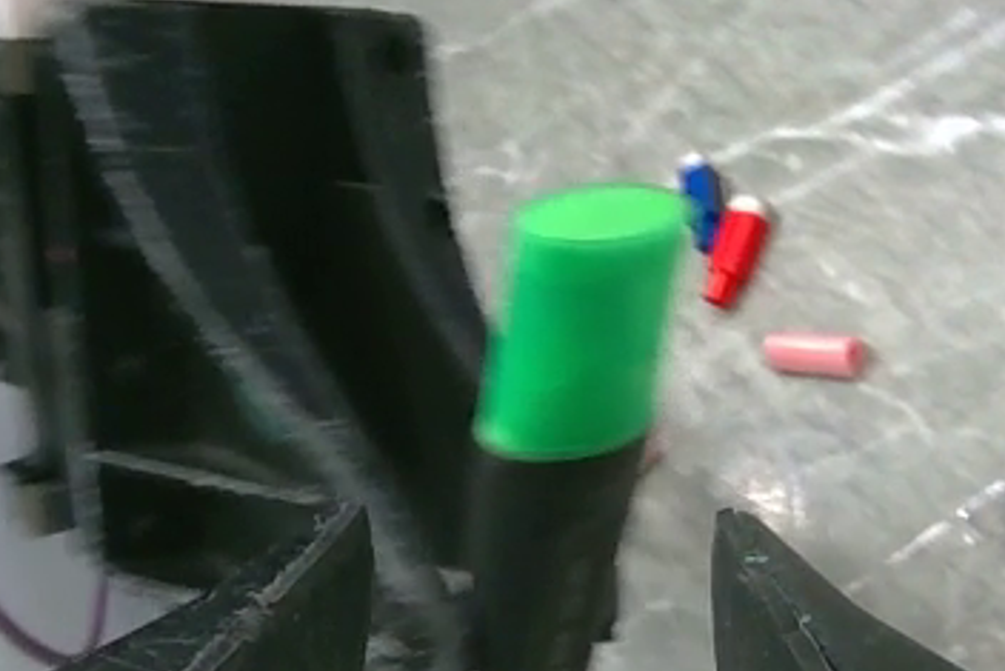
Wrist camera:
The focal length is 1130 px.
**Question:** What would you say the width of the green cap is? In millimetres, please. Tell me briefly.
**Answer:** 21 millimetres wide.

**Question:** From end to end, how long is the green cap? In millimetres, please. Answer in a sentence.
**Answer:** It comes to about 36 millimetres.

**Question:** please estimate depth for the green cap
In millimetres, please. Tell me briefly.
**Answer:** Depth: 142 millimetres.

